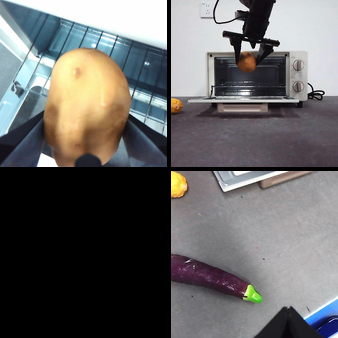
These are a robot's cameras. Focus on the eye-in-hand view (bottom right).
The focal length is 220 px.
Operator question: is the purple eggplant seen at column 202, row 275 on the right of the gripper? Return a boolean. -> false
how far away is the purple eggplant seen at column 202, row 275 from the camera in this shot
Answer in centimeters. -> That's 32.0 cm.
